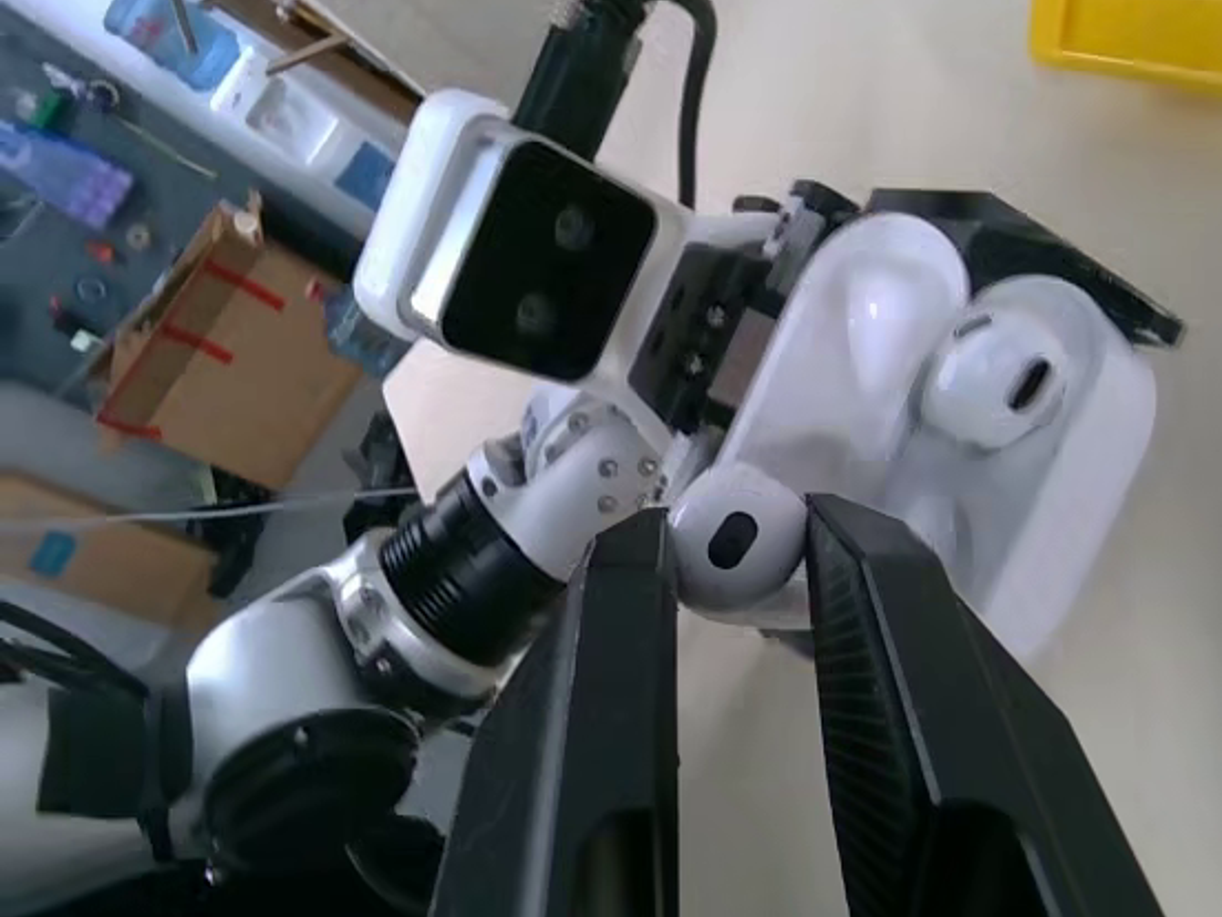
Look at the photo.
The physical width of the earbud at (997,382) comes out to 17 mm.
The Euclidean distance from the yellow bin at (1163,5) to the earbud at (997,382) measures 211 mm.
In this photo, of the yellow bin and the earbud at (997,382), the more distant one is the yellow bin.
